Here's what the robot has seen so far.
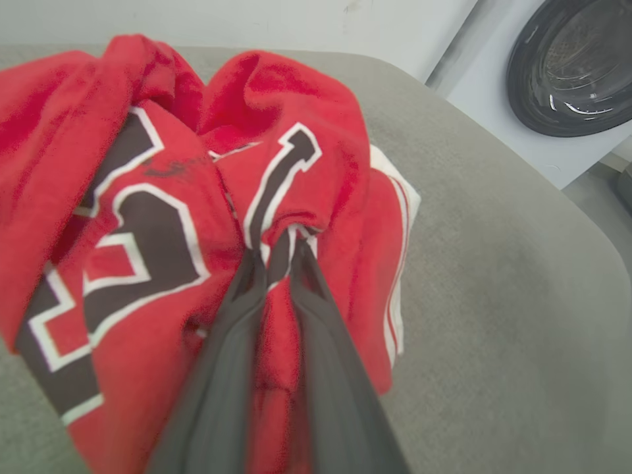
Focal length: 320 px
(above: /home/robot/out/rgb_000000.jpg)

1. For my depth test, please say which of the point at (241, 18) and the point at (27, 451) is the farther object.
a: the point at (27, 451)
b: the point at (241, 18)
b
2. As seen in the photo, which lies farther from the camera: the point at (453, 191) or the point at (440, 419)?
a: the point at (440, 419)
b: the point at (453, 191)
b
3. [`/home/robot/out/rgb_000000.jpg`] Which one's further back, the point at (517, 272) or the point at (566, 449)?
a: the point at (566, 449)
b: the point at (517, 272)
b
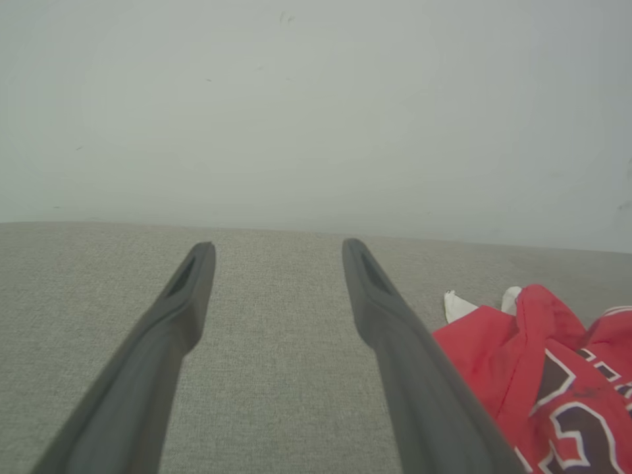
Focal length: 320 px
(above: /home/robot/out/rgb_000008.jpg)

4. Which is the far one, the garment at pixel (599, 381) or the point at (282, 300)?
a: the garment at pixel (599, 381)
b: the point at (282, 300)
b
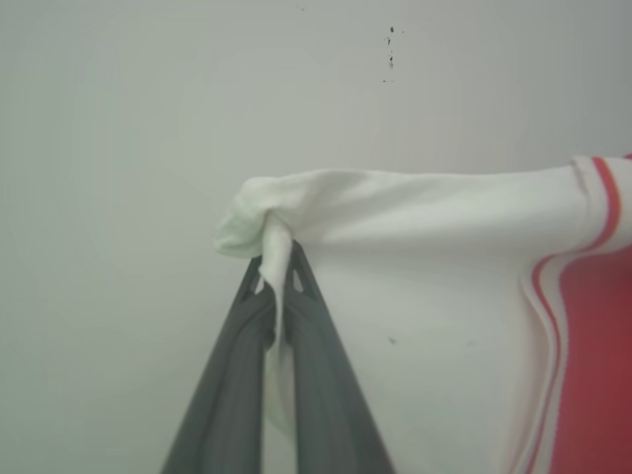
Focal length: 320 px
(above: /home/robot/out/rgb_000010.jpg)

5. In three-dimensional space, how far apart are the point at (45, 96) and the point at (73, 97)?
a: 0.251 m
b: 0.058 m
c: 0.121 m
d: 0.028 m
d
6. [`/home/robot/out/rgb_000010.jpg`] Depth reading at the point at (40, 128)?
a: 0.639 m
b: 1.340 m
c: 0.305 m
c
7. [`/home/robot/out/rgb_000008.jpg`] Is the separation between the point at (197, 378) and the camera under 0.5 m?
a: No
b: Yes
b
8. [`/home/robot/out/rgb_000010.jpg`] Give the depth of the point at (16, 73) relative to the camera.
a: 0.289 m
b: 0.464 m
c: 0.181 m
a
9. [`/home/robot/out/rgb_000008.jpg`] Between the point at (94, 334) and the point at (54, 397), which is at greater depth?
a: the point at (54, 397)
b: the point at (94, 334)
b
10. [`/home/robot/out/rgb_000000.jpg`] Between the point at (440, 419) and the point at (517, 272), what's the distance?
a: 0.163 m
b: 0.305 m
a
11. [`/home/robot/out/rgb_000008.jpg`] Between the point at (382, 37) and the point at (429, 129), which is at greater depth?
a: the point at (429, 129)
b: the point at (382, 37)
a
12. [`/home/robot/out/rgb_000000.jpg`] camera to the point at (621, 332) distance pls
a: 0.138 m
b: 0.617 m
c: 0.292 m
c
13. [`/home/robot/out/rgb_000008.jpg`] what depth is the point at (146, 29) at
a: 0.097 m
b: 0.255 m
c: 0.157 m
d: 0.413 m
d
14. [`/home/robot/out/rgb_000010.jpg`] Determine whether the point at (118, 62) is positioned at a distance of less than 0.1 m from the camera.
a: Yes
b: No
b
